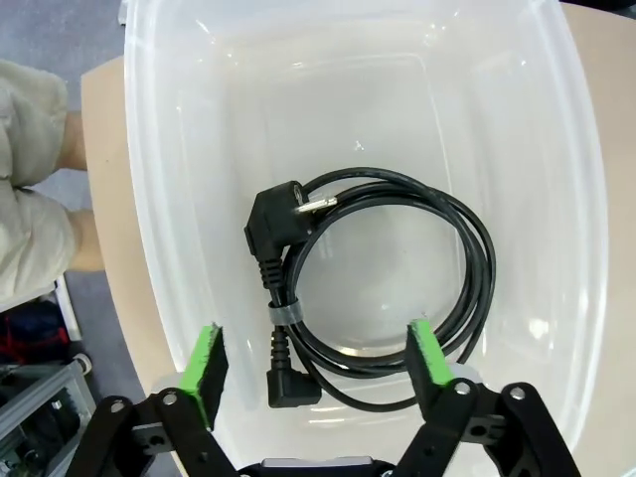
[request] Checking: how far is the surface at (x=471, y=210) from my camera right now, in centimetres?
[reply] 22.1cm
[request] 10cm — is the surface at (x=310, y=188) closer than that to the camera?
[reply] no
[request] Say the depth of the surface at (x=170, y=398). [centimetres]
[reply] 9.4cm
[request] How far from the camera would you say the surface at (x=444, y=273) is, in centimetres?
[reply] 25.4cm
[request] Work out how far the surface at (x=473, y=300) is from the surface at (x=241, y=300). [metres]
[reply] 0.161m
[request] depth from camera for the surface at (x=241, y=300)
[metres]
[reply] 0.246m
